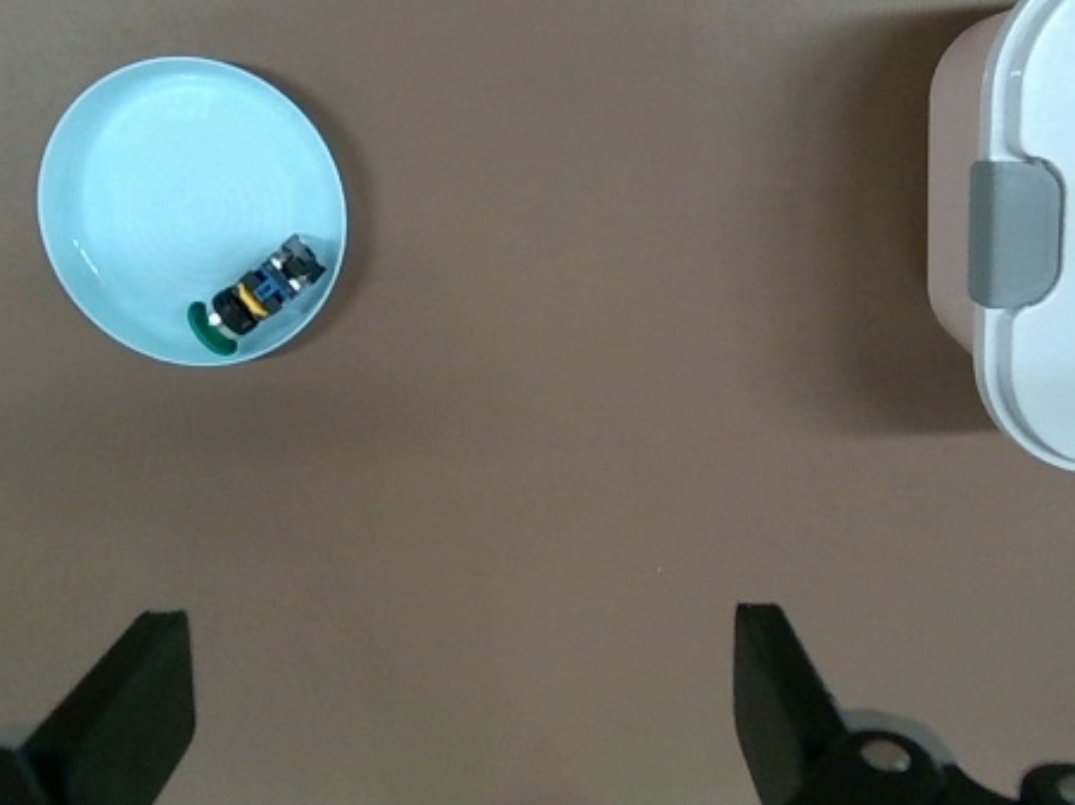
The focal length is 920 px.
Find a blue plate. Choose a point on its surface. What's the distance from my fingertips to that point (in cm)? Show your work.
Where the fingertips would meet: at (469, 624), depth ≈ 16.4 cm
Blue plate: at (183, 169), depth ≈ 55.5 cm
Forward = object depth - fingertip depth = 55.5 - 16.4 = 39.1 cm
Right of the fingertips ≈ -19.7 cm
Down from the fingertips ≈ -12.7 cm
Total distance = √(forward² + right² + down²) = √(39.1² + (-19.7)² + (-12.7)²) = 45.6 cm
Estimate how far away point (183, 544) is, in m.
0.611
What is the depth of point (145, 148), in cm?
55.3
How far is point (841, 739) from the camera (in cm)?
11.0
